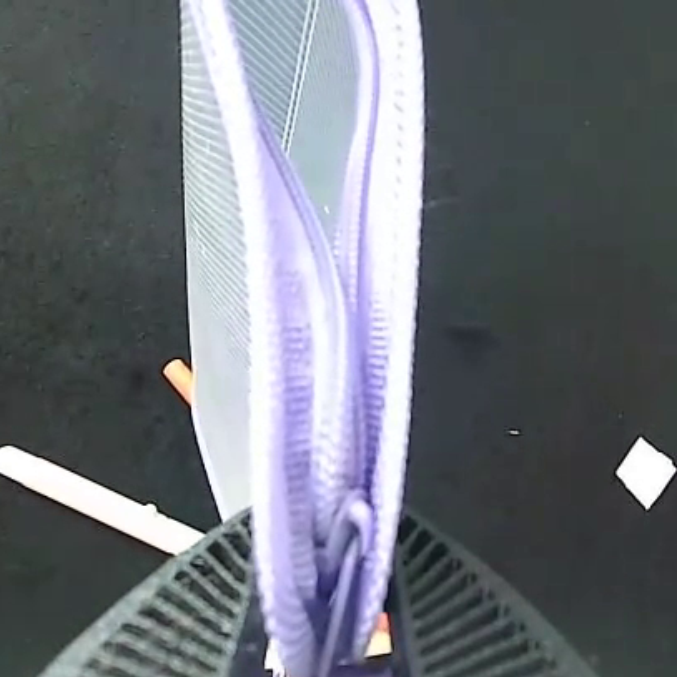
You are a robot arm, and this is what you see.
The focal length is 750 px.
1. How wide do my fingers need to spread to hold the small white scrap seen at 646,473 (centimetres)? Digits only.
2.0
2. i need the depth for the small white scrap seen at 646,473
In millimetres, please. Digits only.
318
